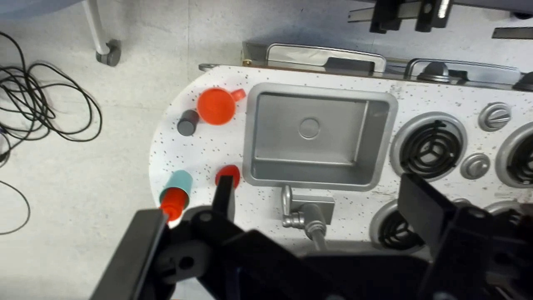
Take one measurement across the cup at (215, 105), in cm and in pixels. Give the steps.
Physical size ≈ 5.6 cm
Edges: (197, 105), (235, 107)
Size in the image = √((235 - 197)² + (107 - 105)²) = 38 px
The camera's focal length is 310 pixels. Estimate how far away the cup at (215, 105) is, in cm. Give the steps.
Distance from the camera = focal length × physical size / size in the image = 310 × 5.6 / 38 = 45.7 cm
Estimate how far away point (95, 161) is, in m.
1.091
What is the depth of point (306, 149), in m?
0.600
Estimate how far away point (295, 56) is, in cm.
58.7
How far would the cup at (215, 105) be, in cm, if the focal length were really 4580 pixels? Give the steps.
Distance from the camera = focal length × physical size / size in the image = 4580 × 5.6 / 38 = 674.9 cm
